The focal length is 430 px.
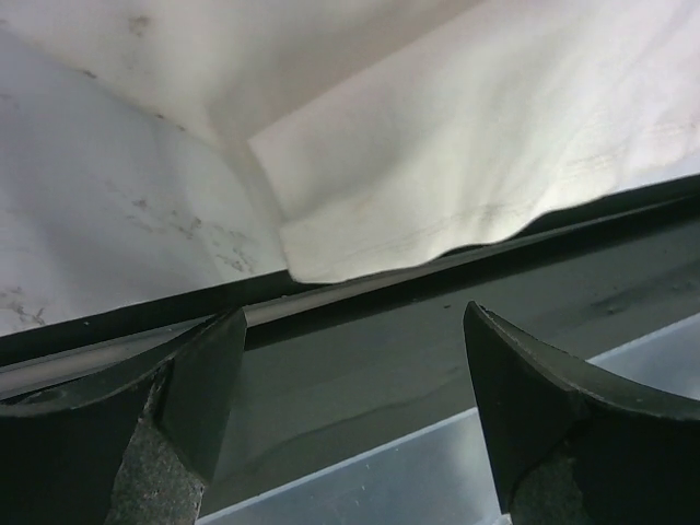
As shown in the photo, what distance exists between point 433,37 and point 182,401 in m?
0.107

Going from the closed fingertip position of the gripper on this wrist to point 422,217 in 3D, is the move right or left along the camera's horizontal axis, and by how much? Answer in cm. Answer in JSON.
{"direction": "right", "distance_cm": 2.5}

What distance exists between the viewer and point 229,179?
0.358ft

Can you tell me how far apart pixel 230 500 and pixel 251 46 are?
0.686 ft

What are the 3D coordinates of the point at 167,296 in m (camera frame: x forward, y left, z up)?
(0.124, 0.055, -0.010)

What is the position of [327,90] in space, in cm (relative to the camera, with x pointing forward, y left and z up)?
(10.4, 0.7, 4.2)

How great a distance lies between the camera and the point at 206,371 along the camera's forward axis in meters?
0.113

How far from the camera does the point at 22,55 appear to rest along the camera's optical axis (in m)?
0.076

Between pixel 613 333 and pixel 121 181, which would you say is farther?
pixel 613 333

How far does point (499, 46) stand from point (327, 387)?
14.3 cm

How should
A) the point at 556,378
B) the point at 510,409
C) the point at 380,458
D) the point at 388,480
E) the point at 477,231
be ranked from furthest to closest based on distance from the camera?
1. the point at 388,480
2. the point at 380,458
3. the point at 477,231
4. the point at 510,409
5. the point at 556,378

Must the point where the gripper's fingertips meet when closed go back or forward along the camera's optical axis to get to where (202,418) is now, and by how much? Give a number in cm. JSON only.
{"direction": "back", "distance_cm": 3.8}

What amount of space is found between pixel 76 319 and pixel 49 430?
2.78 inches

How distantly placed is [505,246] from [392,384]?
0.085 meters

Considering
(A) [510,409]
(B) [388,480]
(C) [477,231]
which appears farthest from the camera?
(B) [388,480]

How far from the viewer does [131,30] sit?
0.081 metres

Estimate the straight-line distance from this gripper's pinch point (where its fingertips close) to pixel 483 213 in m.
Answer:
0.063

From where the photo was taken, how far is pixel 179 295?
0.417 ft

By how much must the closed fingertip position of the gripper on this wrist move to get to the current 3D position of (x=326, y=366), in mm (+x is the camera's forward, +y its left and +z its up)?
(28, 11, -24)

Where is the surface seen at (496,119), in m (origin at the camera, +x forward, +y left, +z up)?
(0.133, -0.044, 0.045)

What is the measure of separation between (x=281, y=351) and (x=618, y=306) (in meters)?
0.221

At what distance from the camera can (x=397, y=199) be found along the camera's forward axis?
13.7 centimetres

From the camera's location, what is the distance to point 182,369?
3.85 inches

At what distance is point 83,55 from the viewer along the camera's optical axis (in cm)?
8.0

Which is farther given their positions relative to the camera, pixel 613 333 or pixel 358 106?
pixel 613 333

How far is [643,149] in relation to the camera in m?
0.176

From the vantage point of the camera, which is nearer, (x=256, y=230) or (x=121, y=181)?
(x=121, y=181)
